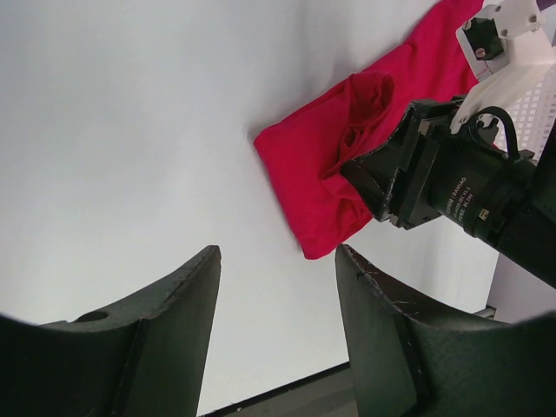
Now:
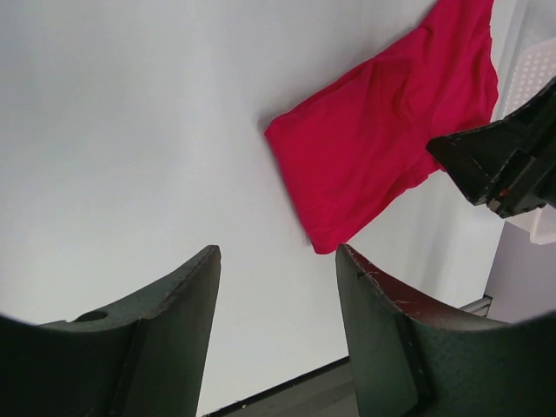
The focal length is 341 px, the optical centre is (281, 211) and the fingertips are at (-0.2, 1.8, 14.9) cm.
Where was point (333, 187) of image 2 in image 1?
[319, 195]
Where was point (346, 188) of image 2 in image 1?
[332, 197]
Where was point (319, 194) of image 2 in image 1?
[305, 201]
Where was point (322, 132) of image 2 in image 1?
[308, 142]
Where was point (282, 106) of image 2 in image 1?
[271, 118]
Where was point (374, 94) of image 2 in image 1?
[359, 108]
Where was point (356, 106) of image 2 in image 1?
[341, 119]
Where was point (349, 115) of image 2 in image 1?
[334, 127]
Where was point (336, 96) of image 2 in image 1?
[321, 110]
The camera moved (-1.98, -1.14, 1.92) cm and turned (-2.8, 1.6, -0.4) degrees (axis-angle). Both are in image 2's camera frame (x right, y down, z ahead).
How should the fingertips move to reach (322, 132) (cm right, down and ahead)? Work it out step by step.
Same point in image 1: (308, 142)
Lens distortion: small
Without the rotation = (308, 142) rotated by (2.8, -1.6, 0.4) degrees = (299, 125)
Parallax in x = 299 - 322 = -23 px
Pixels from centre = 299 - 281 = 18 px
Depth = (focal length * move right - pixels from centre * move ahead) / parallax = (341 * (-1.98) - 18 * 1.92) / (-23) = (-675.18 - 34.56) / (-23) = -709.74 / (-23) = 30.9 cm
Right of the camera = (x - centre x) * depth / focal length = (322 - 281) * 30.9 / 341 = 3.7 cm
Down from the camera = (y - centre y) * depth / focal length = (132 - 211) * 30.9 / 341 = -7.2 cm
From the fingertips = (right, down, depth) - fingertips = (3.7, -7.2, 30.9) - (-0.2, 1.8, 14.9) = (3.9, -9.0, 16.0) cm
Is that point where the fingertips would close? no
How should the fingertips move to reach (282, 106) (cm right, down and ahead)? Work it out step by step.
Same point in image 1: (271, 118)
Lens distortion: small
Without the rotation = (271, 118) rotated by (2.8, -1.6, 0.4) degrees = (262, 100)
Parallax in x = 262 - 282 = -20 px
Pixels from centre = 262 - 281 = -19 px
Depth = (focal length * move right - pixels from centre * move ahead) / parallax = (341 * (-1.98) - (-19) * 1.92) / (-20) = (-675.18 - (-36.48)) / (-20) = -638.7 / (-20) = 31.9 cm
Right of the camera = (x - centre x) * depth / focal length = (282 - 281) * 31.9 / 341 = 0.1 cm
Down from the camera = (y - centre y) * depth / focal length = (106 - 211) * 31.9 / 341 = -9.8 cm
From the fingertips = (right, down, depth) - fingertips = (0.1, -9.8, 31.9) - (-0.2, 1.8, 14.9) = (0.3, -11.6, 17.0) cm
Is that point where the fingertips would close? no
